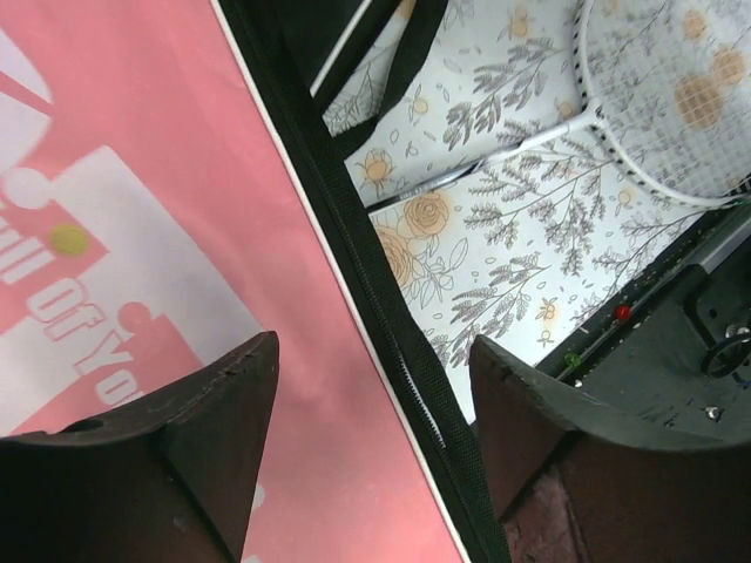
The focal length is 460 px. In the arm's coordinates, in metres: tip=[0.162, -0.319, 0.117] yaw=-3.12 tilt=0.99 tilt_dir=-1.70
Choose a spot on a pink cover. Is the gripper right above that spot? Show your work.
Pink cover: at (102, 202)
Going straight down, the gripper lands at: (329, 340)
Gap right in the image ≈ -0.104 m
Gap up in the image ≈ 0.058 m
Image right, in the arm's axes = (cos(yaw), sin(yaw)) = (cos(-3.12), sin(-3.12)) = (-1.000, -0.022)
Image up, in the arm's axes = (-sin(yaw), cos(yaw)) = (0.022, -1.000)
Move = gap right × image right + gap up × image up = -0.104 × (-1.000, -0.022) + 0.058 × (0.022, -1.000) = (0.105, -0.056) m
Target = tip + move = (0.162, -0.319) + (0.105, -0.056) = (0.267, -0.375) m
Length of the move = √(0.105² + (-0.056)²) = 0.119 m
Lined up (within 0.02 m)? 0.119 ≥ 0.02, so no
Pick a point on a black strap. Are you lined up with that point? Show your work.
Black strap: at (420, 29)
Going straight down, the gripper lands at: (329, 340)
Gap right in the image ≈ 0.048 m
Gap up in the image ≈ 0.183 m
Image right, in the arm's axes = (cos(yaw), sin(yaw)) = (cos(-3.12), sin(-3.12)) = (-1.000, -0.022)
Image up, in the arm's axes = (-sin(yaw), cos(yaw)) = (0.022, -1.000)
Move = gap right × image right + gap up × image up = 0.048 × (-1.000, -0.022) + 0.183 × (0.022, -1.000) = (-0.044, -0.184) m
Target = tip + move = (0.162, -0.319) + (-0.044, -0.184) = (0.118, -0.503) m
Length of the move = √((-0.044)² + (-0.184)²) = 0.189 m
Lined up (within 0.02 m)? 0.189 ≥ 0.02, so no
